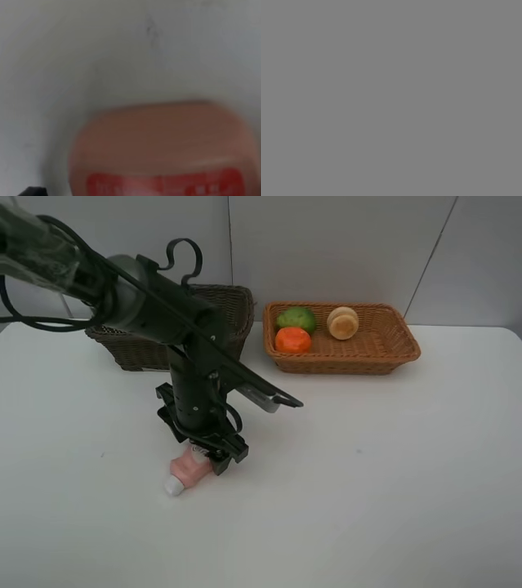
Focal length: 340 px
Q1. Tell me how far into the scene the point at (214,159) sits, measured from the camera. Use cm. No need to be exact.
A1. Around 9 centimeters

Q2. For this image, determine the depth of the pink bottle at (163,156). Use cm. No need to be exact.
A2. Around 10 centimeters

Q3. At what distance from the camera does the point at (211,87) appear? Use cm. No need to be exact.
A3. Around 11 centimeters

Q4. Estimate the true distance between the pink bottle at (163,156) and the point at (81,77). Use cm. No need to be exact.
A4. Around 4 centimeters

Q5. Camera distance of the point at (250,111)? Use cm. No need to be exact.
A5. Around 11 centimeters

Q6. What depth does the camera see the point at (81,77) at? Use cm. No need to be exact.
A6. Around 11 centimeters

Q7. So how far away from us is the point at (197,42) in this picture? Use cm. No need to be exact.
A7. Around 10 centimeters

